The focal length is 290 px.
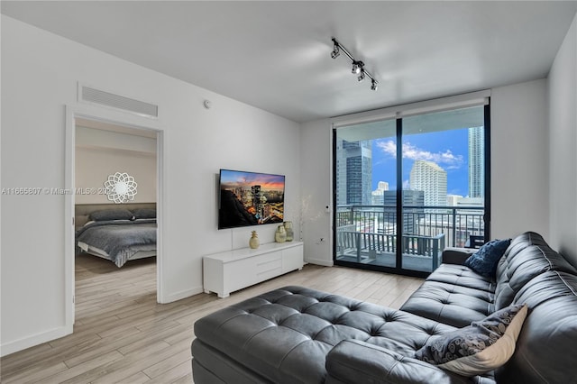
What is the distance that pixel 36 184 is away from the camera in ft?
7.86

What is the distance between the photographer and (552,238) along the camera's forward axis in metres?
3.17

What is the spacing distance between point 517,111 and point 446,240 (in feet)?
6.43

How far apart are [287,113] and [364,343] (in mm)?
4161

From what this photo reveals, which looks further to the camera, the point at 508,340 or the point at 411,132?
the point at 411,132

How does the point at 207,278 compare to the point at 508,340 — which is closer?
the point at 508,340

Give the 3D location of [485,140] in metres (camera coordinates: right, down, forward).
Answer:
(2.63, -0.69, 3.84)

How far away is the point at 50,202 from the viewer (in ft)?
8.13

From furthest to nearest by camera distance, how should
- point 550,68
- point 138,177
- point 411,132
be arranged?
1. point 138,177
2. point 411,132
3. point 550,68

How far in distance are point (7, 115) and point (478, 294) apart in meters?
3.90

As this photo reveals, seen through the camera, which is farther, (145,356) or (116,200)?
(116,200)

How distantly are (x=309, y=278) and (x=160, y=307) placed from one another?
207 cm

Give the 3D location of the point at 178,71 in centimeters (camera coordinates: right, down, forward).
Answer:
(-123, -134, 321)

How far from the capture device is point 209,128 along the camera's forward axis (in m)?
3.82

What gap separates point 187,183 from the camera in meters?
3.54

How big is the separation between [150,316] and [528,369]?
3.06 m

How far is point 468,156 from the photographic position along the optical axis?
159 inches

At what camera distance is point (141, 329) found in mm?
2654

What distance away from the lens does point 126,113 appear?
2.97m

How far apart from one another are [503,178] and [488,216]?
53 cm

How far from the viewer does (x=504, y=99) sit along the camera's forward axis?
3635 mm

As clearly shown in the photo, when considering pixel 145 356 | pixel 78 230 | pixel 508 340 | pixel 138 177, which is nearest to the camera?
pixel 508 340

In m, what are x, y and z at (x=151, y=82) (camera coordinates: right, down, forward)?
(-1.51, -1.21, 3.17)
